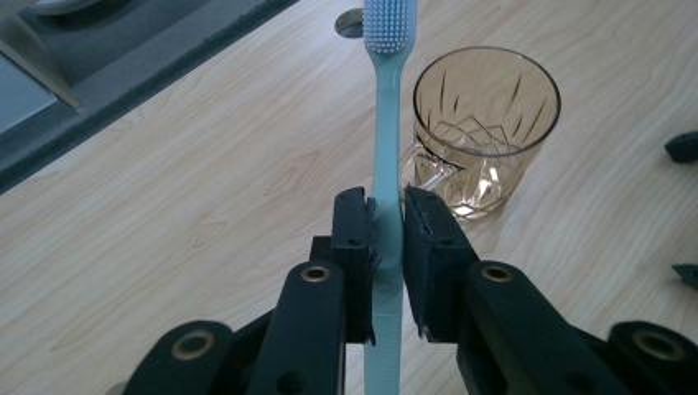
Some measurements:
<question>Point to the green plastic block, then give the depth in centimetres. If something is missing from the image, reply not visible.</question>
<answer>not visible</answer>
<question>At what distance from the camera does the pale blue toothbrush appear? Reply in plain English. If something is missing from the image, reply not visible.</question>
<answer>Depth: 9.5 centimetres.</answer>
